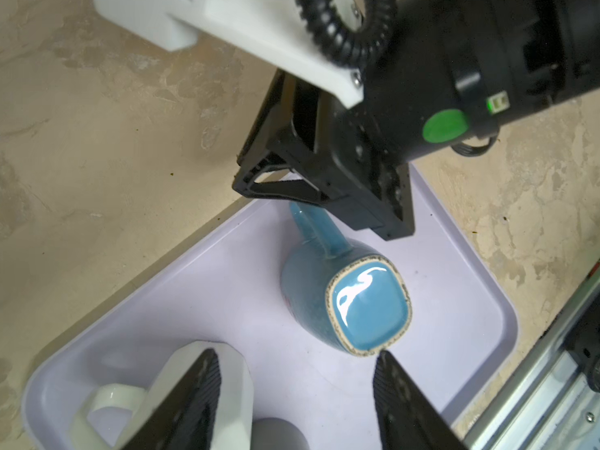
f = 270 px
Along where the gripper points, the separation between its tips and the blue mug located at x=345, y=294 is 52 millimeters.
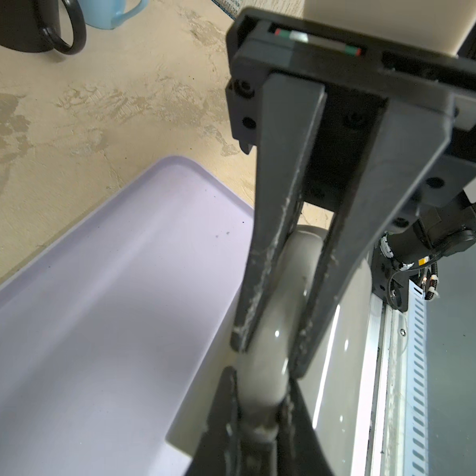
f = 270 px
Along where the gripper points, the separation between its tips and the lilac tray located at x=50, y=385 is 57 millimeters.
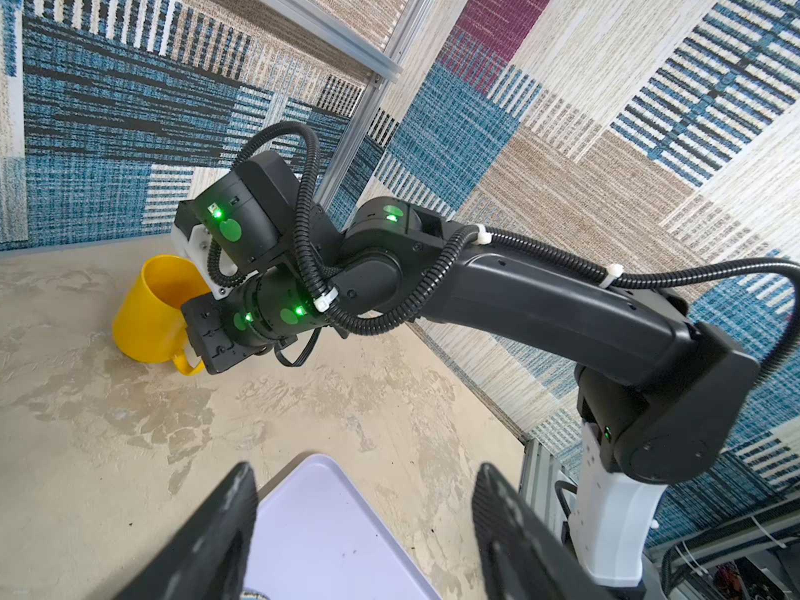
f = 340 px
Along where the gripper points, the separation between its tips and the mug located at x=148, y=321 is 236 millimeters.
